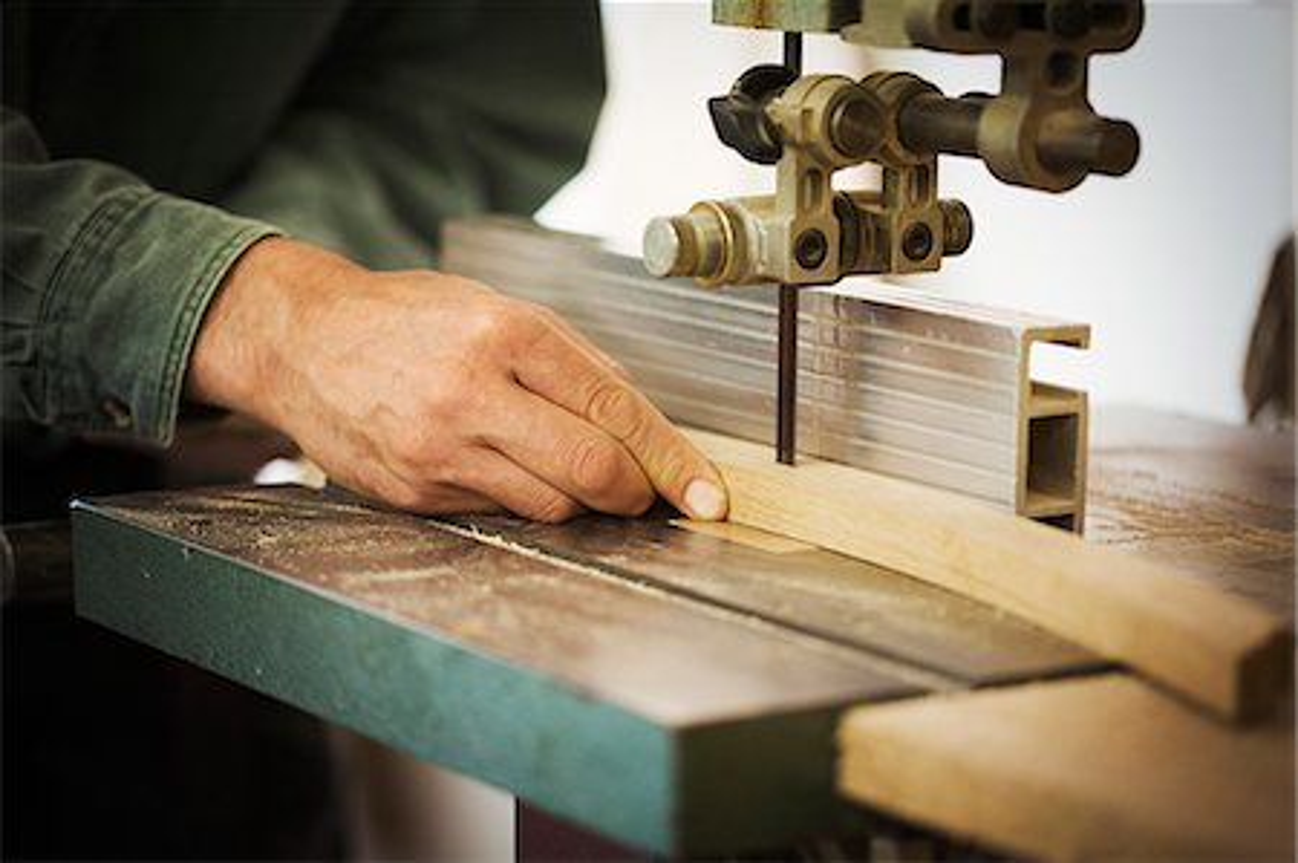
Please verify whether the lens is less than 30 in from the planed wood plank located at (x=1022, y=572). No.
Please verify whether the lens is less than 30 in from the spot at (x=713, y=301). No.
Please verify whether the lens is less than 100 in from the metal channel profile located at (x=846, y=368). Yes.
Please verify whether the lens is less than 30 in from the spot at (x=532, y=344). No.
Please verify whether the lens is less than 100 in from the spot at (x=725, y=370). Yes.
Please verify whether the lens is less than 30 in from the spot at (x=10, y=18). No.
